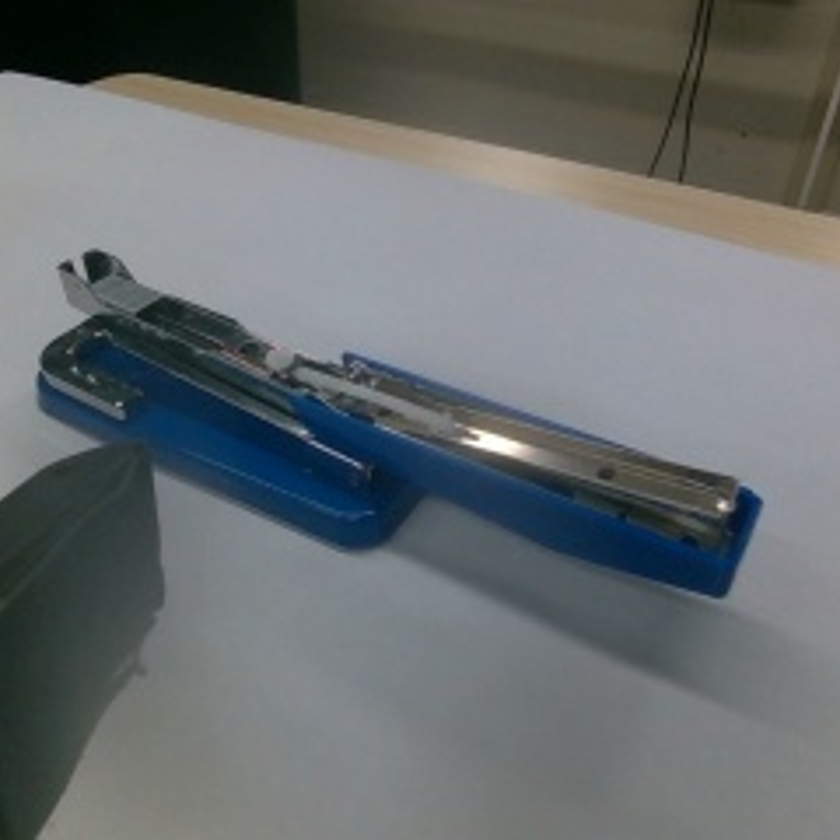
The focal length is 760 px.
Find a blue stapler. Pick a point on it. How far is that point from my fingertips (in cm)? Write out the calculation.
Where the fingertips would meet: pixel (496, 463), depth ≈ 11.2 cm
Blue stapler: pixel (327, 442), depth ≈ 19.8 cm
Forward = object depth - fingertip depth = 19.8 - 11.2 = 8.6 cm
Right of the fingertips ≈ -3.7 cm
Down from the fingertips ≈ 0.0 cm
Straight-line distance = sqrt(forward^2 + right^2 + down^2) = sqrt(8.6^2 + (-3.7)^2 + 0.0^2) = 9.4 cm
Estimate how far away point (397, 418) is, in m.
0.190
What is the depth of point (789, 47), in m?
1.210
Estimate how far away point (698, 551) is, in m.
0.152
